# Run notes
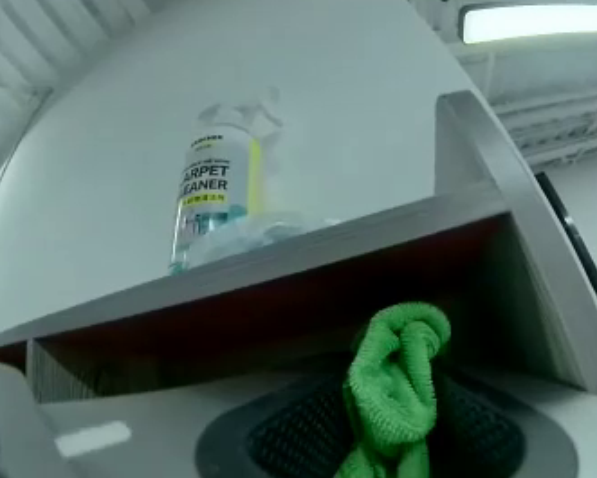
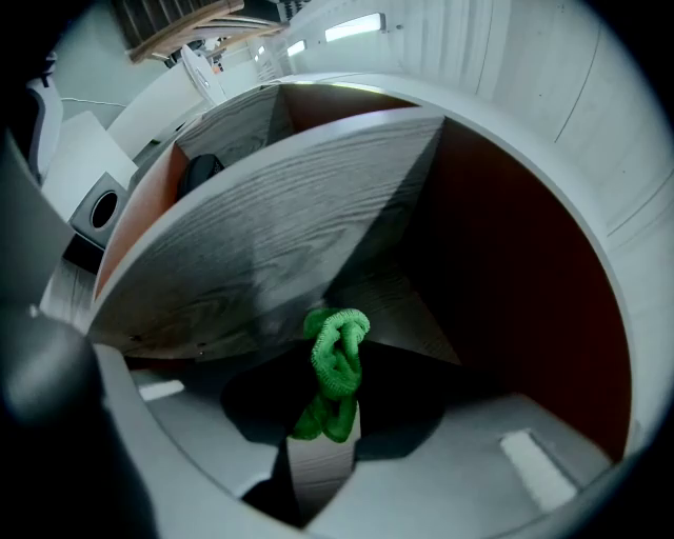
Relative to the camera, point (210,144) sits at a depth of 7.8in.
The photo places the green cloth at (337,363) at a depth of 3.2in.
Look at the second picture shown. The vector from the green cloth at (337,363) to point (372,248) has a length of 3.2in.
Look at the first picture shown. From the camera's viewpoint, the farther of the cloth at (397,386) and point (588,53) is point (588,53).
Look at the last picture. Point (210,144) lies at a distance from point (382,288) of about 14.3in.
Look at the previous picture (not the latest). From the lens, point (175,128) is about 16.2in away.
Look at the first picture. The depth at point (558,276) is 1.9in.
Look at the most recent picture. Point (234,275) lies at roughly 2.7in from the camera.
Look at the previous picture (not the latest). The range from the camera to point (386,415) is 2.8in.
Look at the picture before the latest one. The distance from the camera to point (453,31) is 49.7in.
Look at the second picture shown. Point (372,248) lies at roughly 4.5in from the camera.
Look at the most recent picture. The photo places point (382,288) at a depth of 6.0in.
